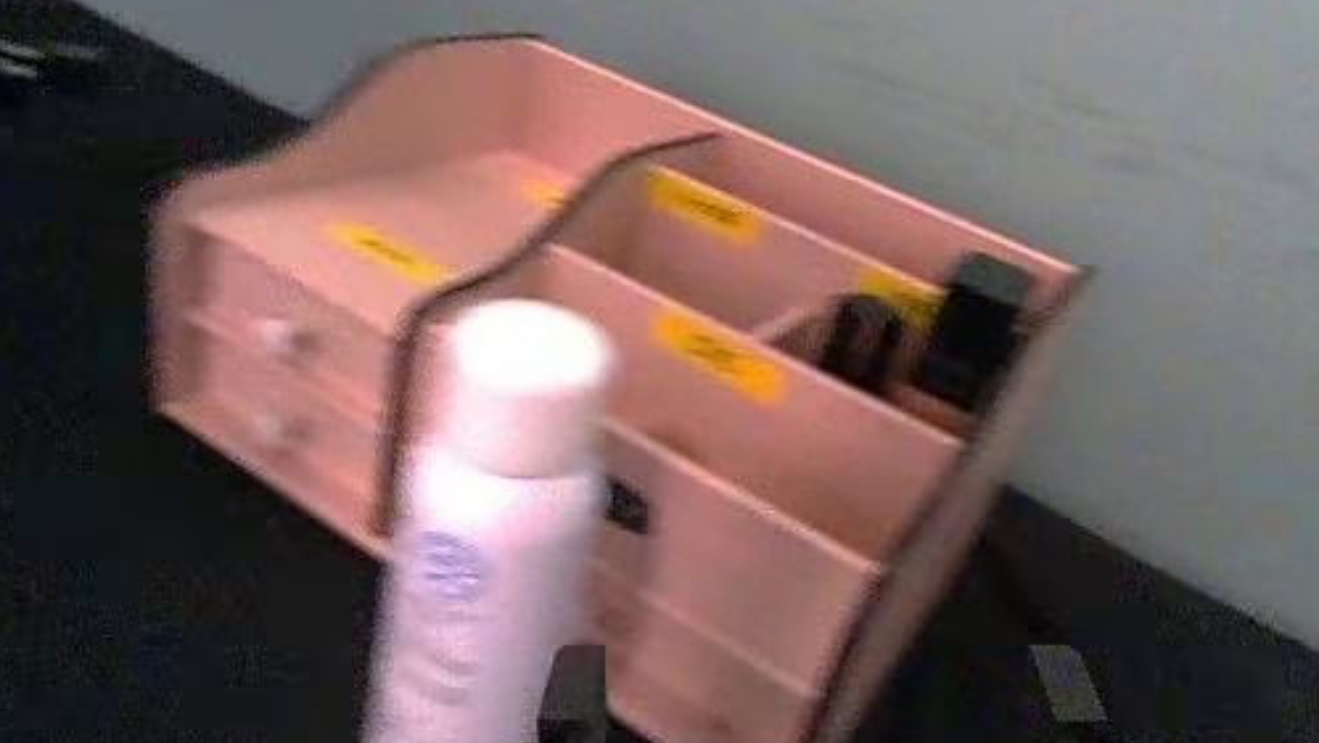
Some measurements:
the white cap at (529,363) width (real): 0.032 meters.
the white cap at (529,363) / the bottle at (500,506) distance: 0.032 meters.
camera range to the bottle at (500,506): 0.220 meters.
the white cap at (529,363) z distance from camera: 0.215 meters.
